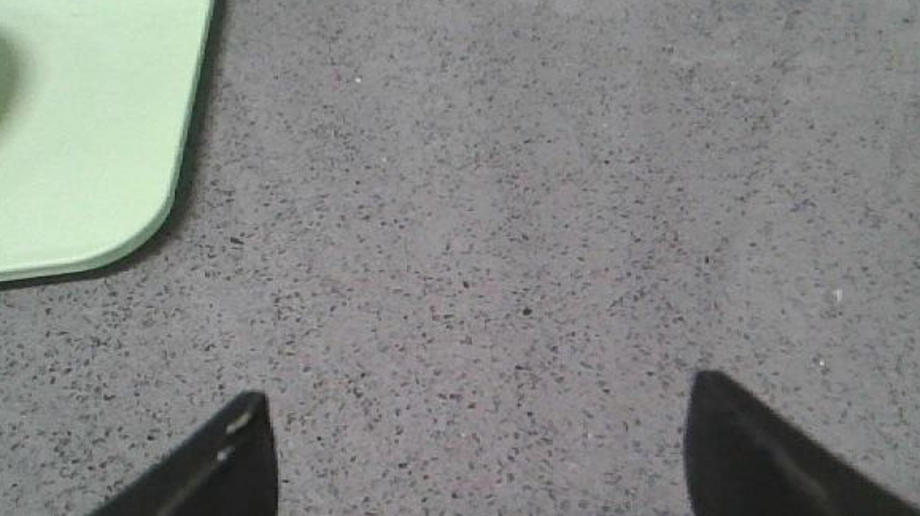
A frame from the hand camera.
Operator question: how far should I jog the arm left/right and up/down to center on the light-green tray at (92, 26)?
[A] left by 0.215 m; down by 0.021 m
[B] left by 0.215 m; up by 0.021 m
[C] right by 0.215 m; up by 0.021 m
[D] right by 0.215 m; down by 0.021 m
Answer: [B]
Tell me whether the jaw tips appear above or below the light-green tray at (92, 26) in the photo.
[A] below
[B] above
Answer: [A]
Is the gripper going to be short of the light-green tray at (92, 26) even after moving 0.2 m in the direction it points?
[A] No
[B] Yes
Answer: [B]
